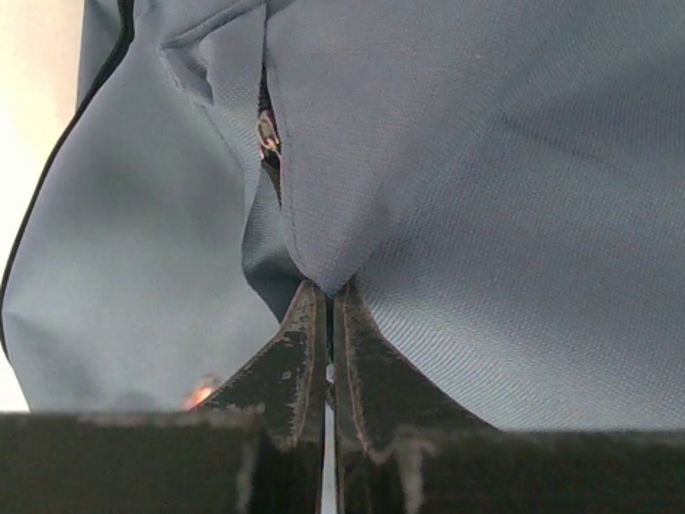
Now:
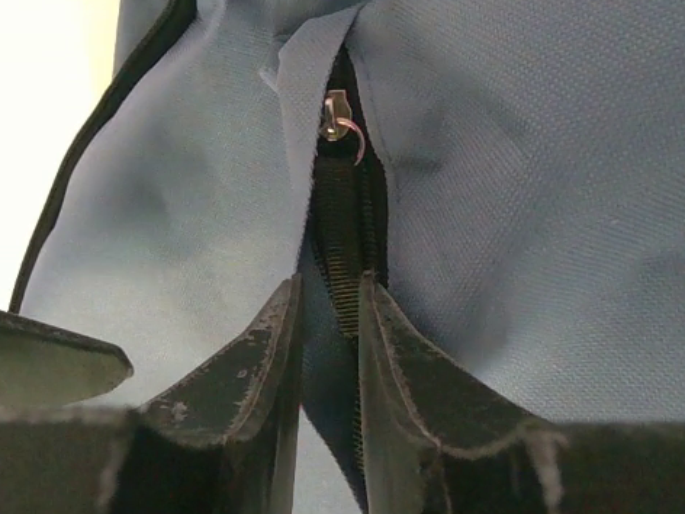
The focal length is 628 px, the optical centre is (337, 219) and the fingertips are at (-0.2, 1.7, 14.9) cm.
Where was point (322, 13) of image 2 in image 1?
[240, 15]
